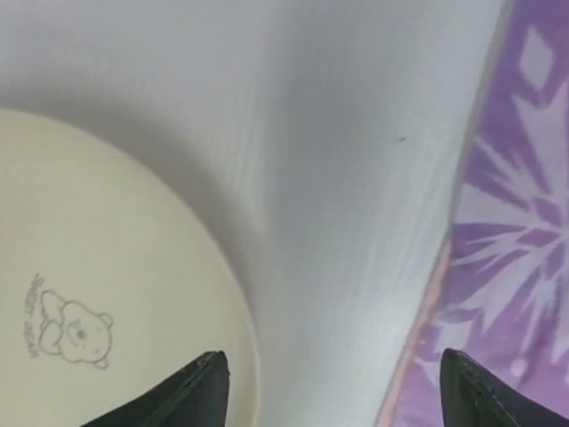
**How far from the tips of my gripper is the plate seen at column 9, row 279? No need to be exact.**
18 cm

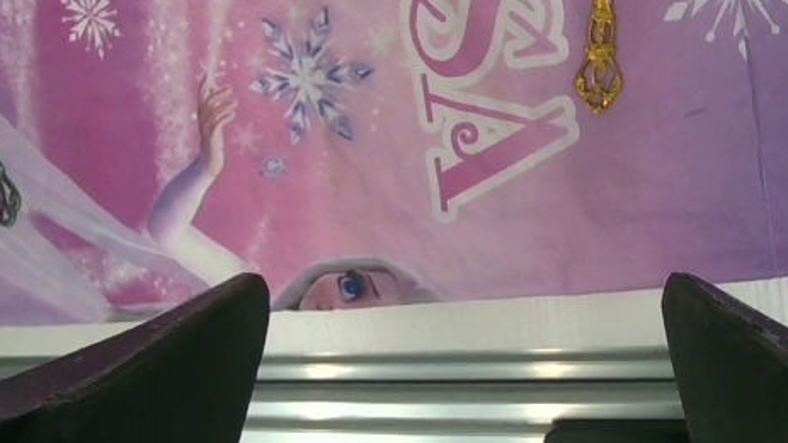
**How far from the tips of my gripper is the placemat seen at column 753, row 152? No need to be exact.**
19 cm

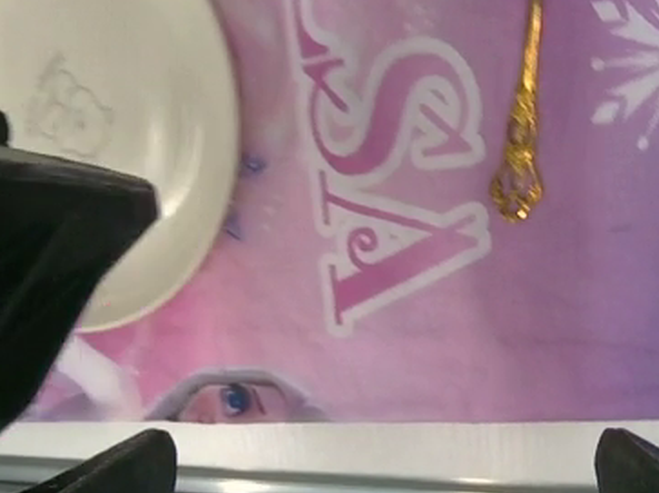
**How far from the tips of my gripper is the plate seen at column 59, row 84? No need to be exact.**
27 cm

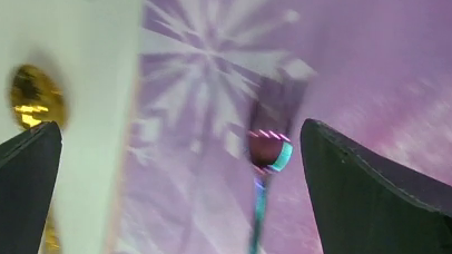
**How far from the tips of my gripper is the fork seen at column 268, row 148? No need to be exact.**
13 cm

